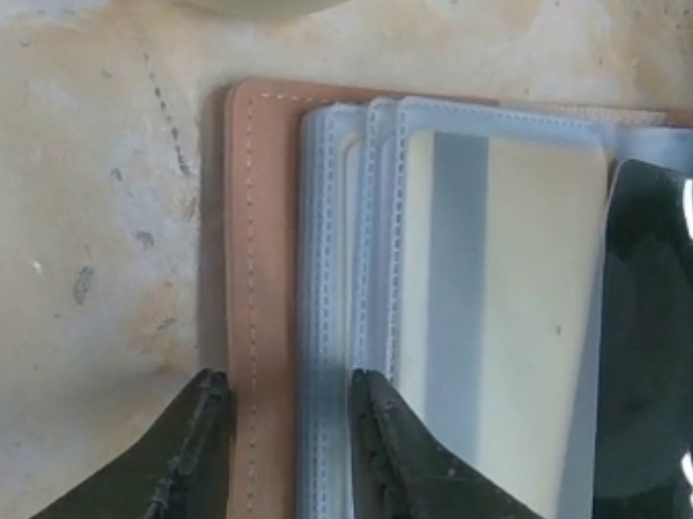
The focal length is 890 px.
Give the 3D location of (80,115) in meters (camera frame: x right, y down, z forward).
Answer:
(-0.044, -0.024, 0.144)

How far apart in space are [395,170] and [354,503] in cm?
5.7

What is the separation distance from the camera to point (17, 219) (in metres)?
0.140

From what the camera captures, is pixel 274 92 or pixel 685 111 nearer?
pixel 274 92

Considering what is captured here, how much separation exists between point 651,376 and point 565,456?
25 mm

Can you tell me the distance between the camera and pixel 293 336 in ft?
0.516

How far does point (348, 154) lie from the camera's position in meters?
0.152

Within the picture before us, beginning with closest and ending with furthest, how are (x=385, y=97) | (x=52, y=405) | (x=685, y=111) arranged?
1. (x=52, y=405)
2. (x=385, y=97)
3. (x=685, y=111)

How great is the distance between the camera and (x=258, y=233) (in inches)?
6.07

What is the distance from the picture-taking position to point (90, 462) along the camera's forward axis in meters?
0.147

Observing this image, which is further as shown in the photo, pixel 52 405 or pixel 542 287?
pixel 542 287

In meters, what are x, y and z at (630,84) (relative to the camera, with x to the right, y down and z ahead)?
(0.061, -0.038, 0.195)

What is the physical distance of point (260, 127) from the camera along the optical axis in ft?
0.504

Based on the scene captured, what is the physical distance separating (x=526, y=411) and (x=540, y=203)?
1.56 inches

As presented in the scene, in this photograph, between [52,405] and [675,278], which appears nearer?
[52,405]

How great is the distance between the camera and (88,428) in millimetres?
146

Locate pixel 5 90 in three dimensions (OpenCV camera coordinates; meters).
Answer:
(-0.055, -0.027, 0.139)

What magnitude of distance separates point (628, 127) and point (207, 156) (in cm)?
9.1

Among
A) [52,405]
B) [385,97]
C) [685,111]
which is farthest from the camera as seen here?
[685,111]

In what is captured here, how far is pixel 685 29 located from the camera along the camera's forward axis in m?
0.201

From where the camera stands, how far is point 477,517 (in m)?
0.087

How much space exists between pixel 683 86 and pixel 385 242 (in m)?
0.090

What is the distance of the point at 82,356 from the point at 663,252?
4.59 inches
